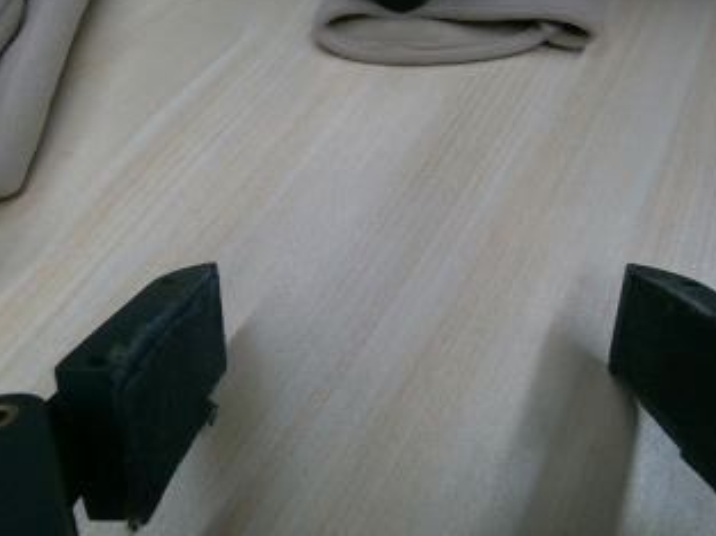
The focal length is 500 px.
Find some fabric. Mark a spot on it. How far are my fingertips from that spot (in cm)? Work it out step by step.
Where the fingertips would meet: pixel (417, 294), depth ≈ 11.4 cm
Fabric: pixel (481, 24), depth ≈ 14.8 cm
Ahead = object depth - fingertip depth = 14.8 - 11.4 = 3.4 cm
Right of the fingertips ≈ 2.2 cm
Down from the fingertips ≈ -7.9 cm
Distance = sqrt(ahead^2 + right^2 + down^2) = sqrt(3.4^2 + 2.2^2 + (-7.9)^2) = 8.9 cm
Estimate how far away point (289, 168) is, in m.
0.127
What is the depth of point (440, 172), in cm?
12.6
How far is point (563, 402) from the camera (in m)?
0.100
